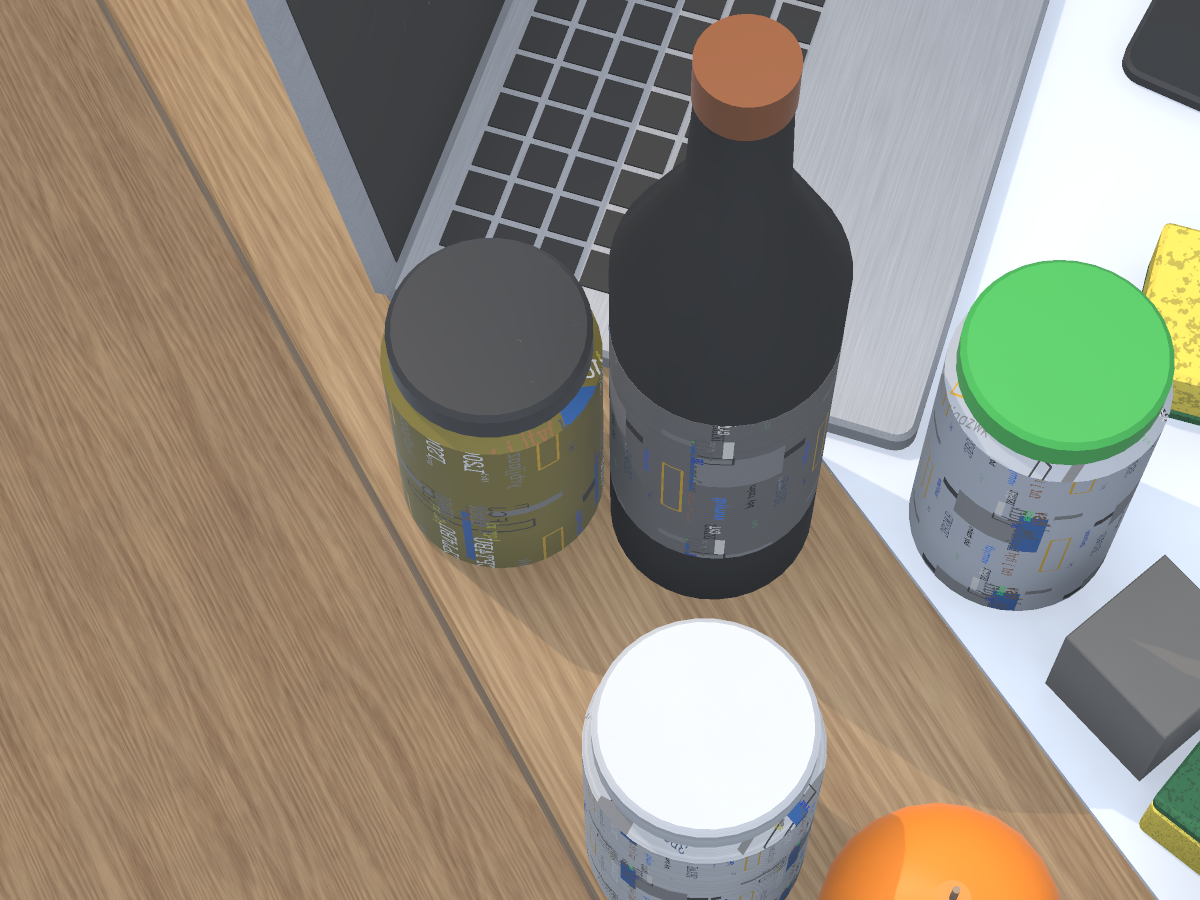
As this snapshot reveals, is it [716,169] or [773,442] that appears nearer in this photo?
[716,169]

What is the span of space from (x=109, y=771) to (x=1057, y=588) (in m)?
0.84

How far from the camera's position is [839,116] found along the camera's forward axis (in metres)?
1.02

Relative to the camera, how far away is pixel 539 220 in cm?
100.3

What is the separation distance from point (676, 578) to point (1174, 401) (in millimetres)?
200

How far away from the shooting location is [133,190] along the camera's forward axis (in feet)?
5.86

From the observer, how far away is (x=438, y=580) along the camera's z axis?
3.139 ft

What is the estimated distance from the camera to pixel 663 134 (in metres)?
1.02

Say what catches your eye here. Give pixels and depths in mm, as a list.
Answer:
- block (1137, 668): 886 mm

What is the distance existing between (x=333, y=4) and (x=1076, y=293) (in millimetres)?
269

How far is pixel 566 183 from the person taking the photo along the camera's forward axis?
1.01m

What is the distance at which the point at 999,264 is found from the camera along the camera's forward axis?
1.01 m

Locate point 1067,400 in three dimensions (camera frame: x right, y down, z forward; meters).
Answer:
(0.150, -0.016, 0.826)

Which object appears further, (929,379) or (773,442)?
(929,379)

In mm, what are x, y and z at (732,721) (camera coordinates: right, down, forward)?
(41, 84, 801)

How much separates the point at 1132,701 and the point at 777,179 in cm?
25.8

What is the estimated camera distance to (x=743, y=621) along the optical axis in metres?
0.95

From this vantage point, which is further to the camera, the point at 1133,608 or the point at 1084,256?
the point at 1084,256
